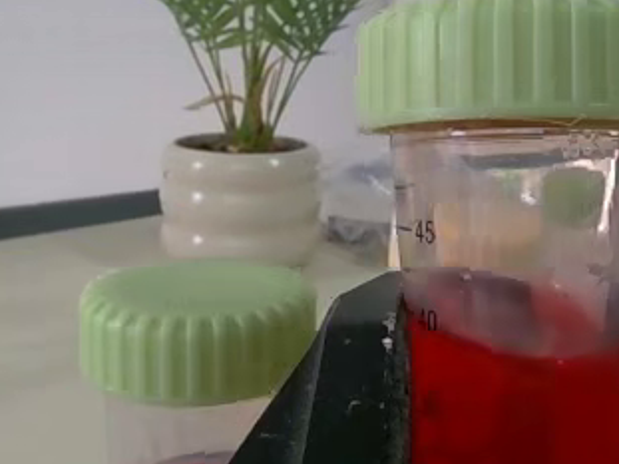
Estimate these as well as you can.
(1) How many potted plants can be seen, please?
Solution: One potted plant
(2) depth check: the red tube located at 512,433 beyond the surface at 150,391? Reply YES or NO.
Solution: NO
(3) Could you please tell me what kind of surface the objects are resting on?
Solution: A pale, plain tabletop
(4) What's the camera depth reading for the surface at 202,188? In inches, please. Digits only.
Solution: 18.8
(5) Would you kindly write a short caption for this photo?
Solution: A capped clear tube of red liquid stands near another capped container, with a potted plant behind them.
